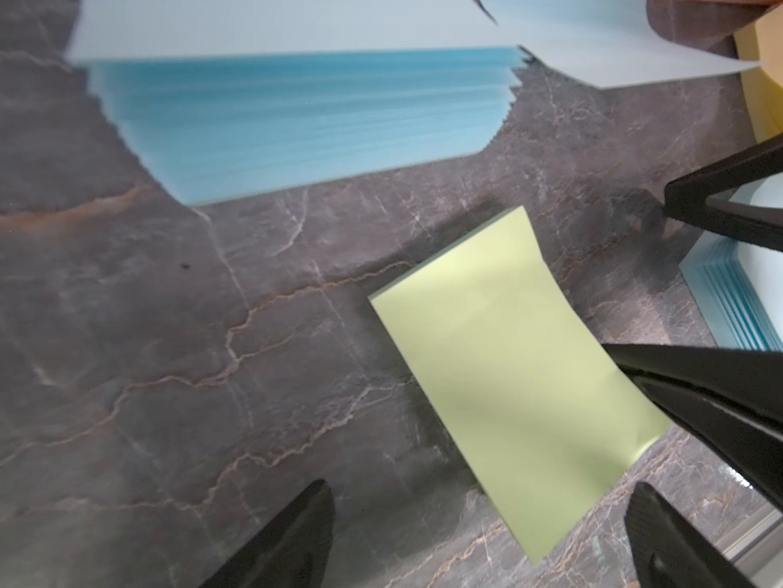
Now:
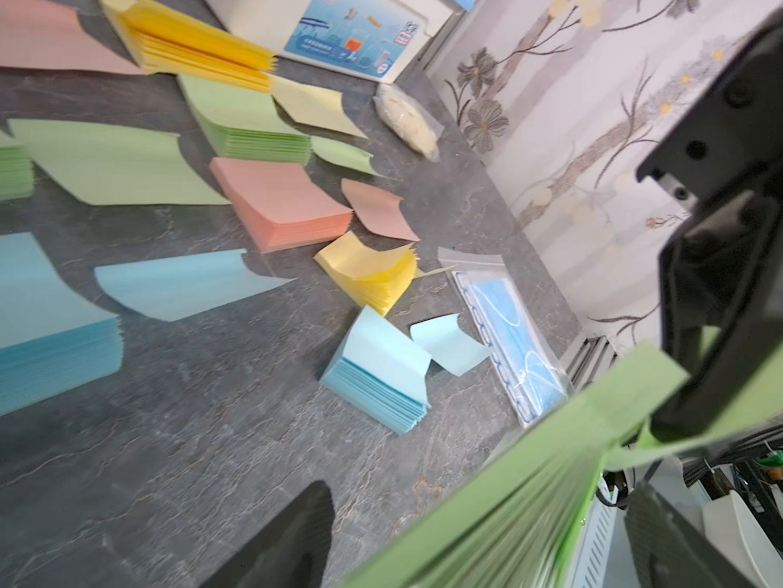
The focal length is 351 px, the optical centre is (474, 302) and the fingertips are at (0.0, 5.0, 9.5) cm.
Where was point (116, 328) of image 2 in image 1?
[509, 75]
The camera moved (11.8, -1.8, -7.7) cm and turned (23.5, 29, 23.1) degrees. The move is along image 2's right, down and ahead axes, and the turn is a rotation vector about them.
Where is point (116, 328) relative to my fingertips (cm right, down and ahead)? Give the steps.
Match in image 1: (509, 75)
Lens distortion: small
Without the rotation = (509, 75) rotated by (-23.5, -29, -23.1) degrees = (269, 267)
Disparity in x = 269 - 116 = 153 px
Pixels from centre = 269 - 474 = -205 px
Depth = (focal length * move right - pixels from centre * move ahead) / disparity = (351 * 11.8 - (-205) * (-7.7)) / 153 = (4141.8 - 1578.5) / 153 = 2563.3 / 153 = 16.8 cm
Right of the camera ≈ -17.3 cm
Down from the camera ≈ 1.2 cm
Offset = (right, down, depth) - fingertips = (-17.3, 1.2, 16.8) - (0.0, 5.0, 9.5) = (-17.3, -3.8, 7.3) cm
If I closed now, would that point be between the fingertips? no
